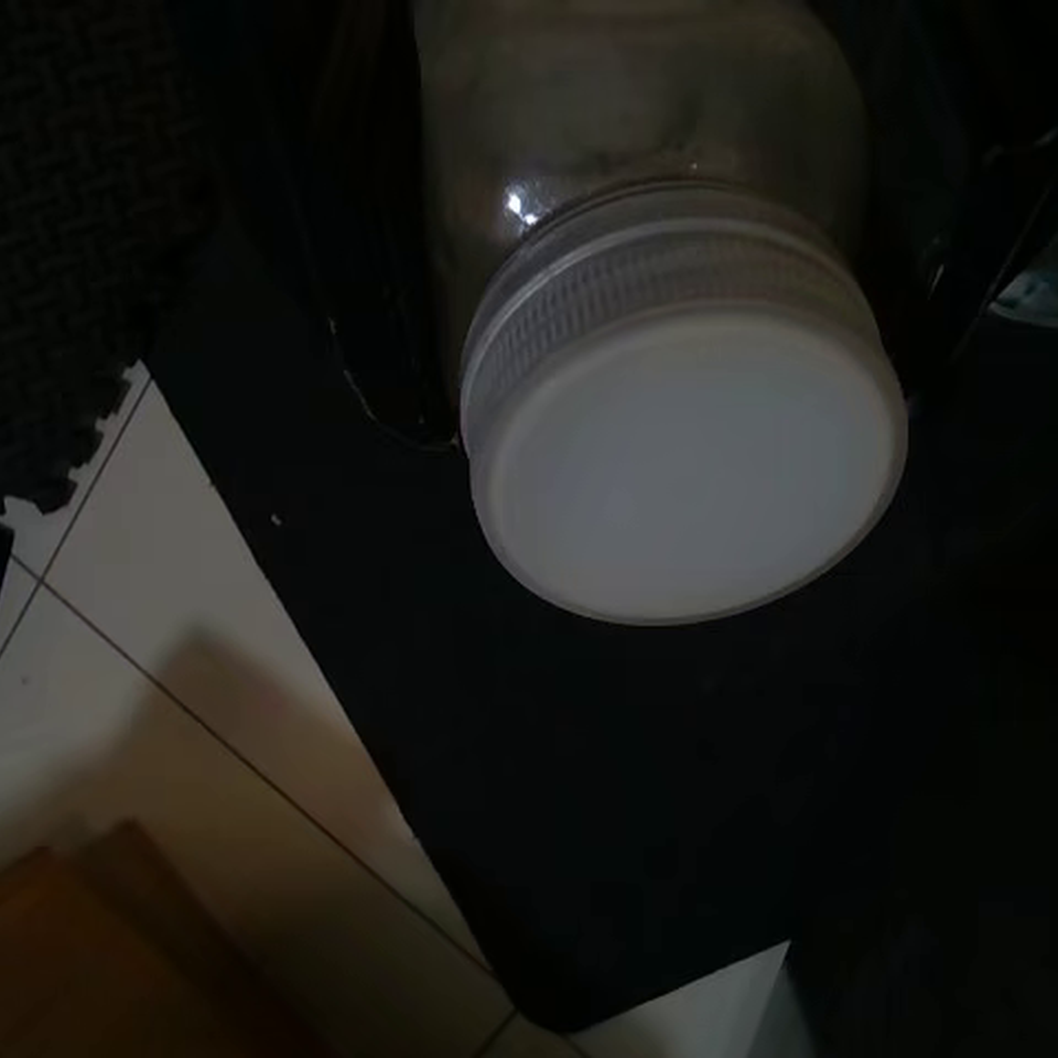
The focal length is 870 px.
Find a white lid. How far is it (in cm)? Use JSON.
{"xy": [684, 428], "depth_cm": 6.4}
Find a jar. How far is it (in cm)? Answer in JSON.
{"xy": [675, 386], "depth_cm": 6.1}
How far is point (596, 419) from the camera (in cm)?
6.3
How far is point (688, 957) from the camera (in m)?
0.646
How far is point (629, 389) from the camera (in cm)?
6.1
